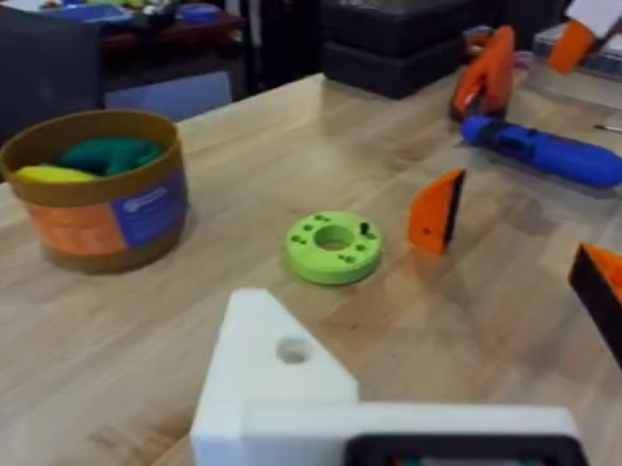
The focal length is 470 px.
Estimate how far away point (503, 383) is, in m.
0.340
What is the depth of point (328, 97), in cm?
75.4
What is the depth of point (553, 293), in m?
0.415
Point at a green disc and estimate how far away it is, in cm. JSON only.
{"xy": [331, 240], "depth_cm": 45.8}
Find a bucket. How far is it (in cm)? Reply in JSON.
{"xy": [106, 219], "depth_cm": 37.4}
